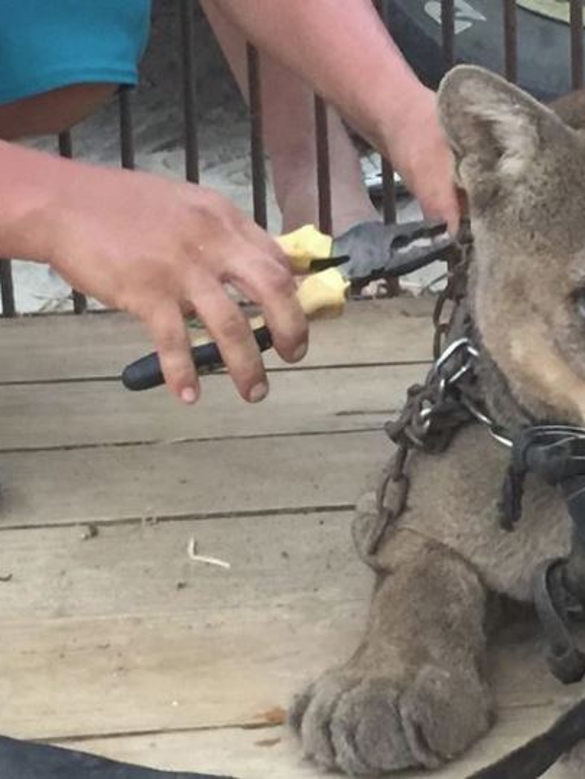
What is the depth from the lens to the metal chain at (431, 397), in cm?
209.4
